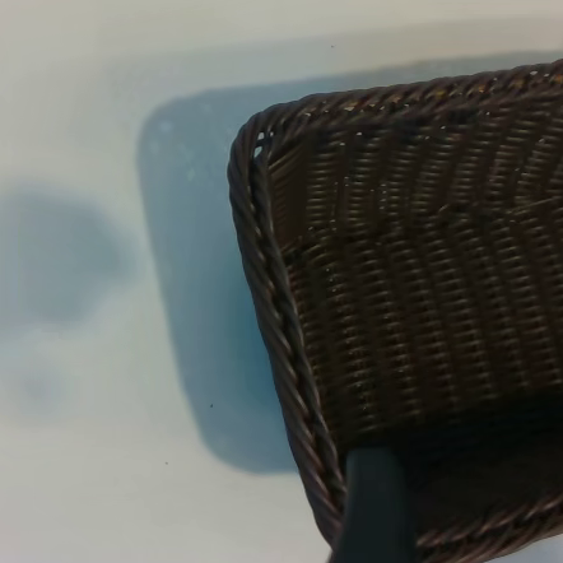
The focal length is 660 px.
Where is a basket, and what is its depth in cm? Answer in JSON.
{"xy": [452, 237], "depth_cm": 36.7}
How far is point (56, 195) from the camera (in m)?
0.341
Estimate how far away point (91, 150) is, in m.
0.352
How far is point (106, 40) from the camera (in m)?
0.370
